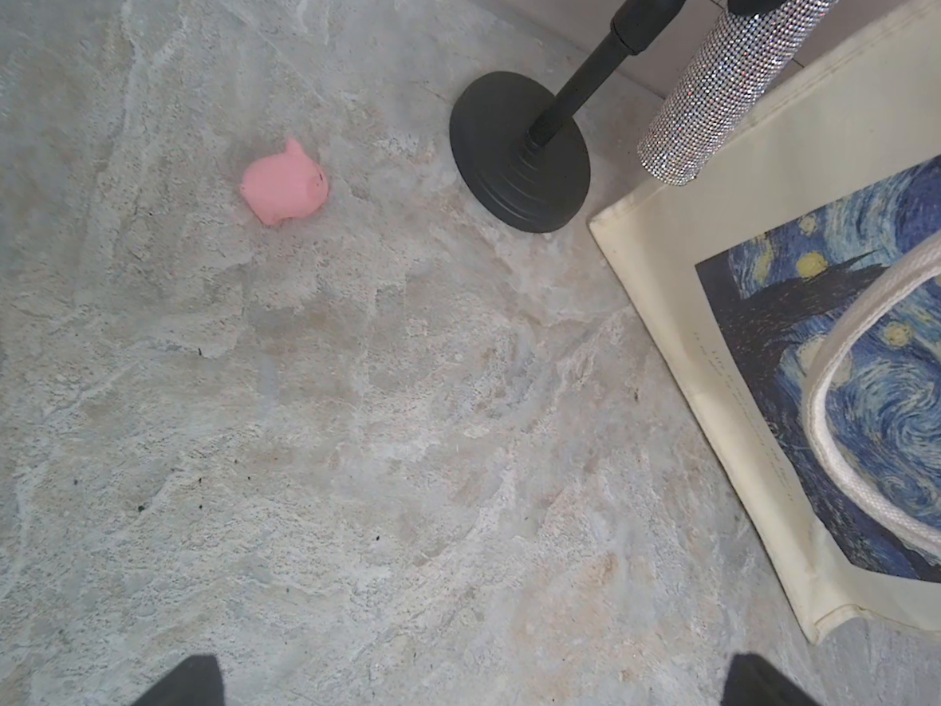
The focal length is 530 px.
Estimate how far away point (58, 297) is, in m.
0.24
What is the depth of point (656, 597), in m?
0.35
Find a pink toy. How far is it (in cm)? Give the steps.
Position in the image: (285, 190)
Edge pixels: (252, 209), (316, 164)
Size in pixels = √((316 − 252)² + (209 − 164)²) = 78 px
Real size ≈ 4.0 cm
Distance from the camera = focal length × real size ÷ size in pixels = 530 × 4.0 ÷ 78 = 27.2 cm
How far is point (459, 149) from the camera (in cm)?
35.6
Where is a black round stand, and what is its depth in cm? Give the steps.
Position in the image: (529, 183)
Edge pixels: (468, 87), (571, 218)
Size in pixels = √((571 − 468)² + (218 − 87)²) = 167 px
Real size ≈ 11.0 cm
Distance from the camera = focal length × real size ÷ size in pixels = 530 × 11.0 ÷ 167 = 34.9 cm
